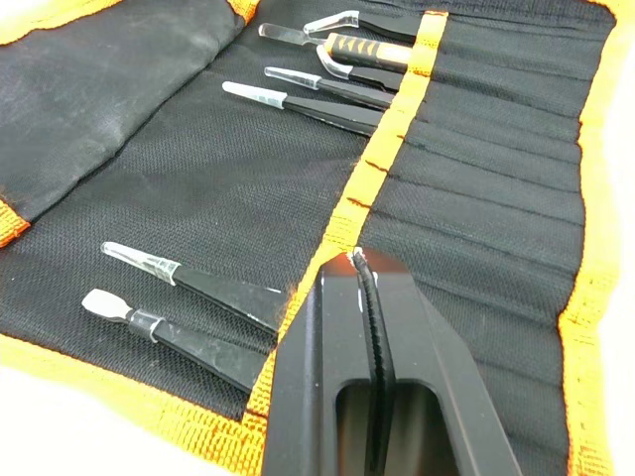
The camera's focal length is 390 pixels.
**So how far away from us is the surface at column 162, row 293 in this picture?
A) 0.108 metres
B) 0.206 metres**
A

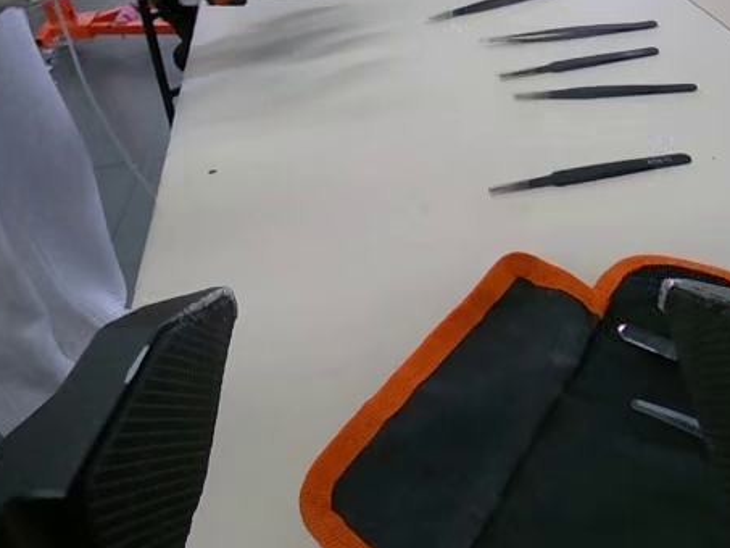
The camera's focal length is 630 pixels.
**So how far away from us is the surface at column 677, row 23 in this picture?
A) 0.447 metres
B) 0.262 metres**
A

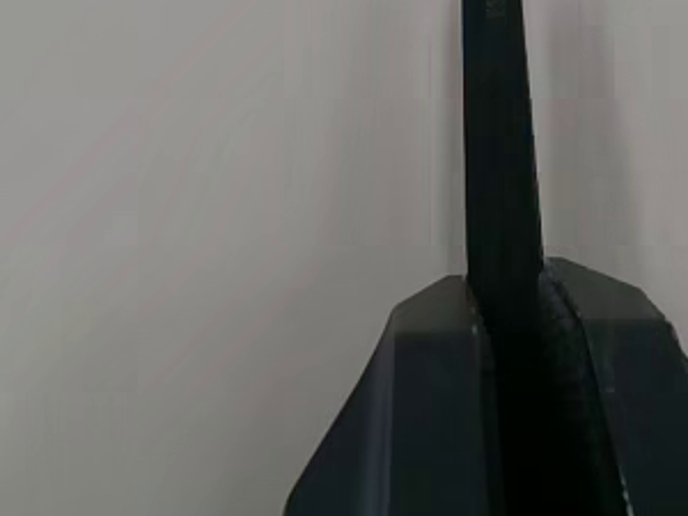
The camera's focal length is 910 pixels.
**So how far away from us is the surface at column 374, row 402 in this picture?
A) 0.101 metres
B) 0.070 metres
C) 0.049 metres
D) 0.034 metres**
B

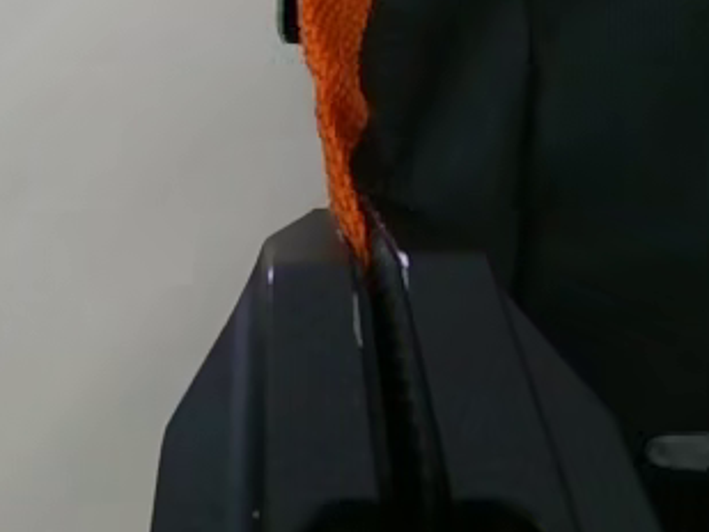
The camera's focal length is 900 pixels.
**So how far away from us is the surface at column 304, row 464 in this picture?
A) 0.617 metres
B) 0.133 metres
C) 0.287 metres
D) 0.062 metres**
D

